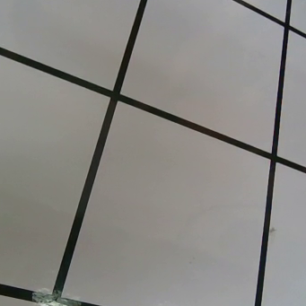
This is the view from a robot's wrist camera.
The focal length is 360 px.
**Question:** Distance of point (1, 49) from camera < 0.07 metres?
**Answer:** No

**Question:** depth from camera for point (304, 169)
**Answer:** In this image, the depth of point (304, 169) is roughly 0.215 metres.

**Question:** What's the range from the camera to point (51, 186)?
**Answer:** Point (51, 186) is at a depth of 0.158 metres.

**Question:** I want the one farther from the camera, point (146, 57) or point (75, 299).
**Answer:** Checking point (146, 57) against point (75, 299), the farther from the camera turns out to be point (146, 57).

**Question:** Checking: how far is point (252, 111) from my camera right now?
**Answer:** Relative to the camera, point (252, 111) sits at a depth of 0.212 metres.

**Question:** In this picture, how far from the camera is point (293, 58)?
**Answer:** From the lens, point (293, 58) is about 0.238 metres away.

